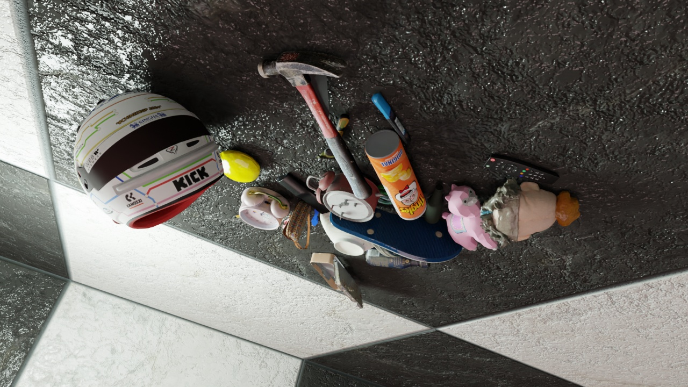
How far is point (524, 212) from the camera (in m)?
0.864
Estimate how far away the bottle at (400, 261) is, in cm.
123.9
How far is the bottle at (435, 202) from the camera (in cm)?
99.7
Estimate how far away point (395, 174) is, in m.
0.890
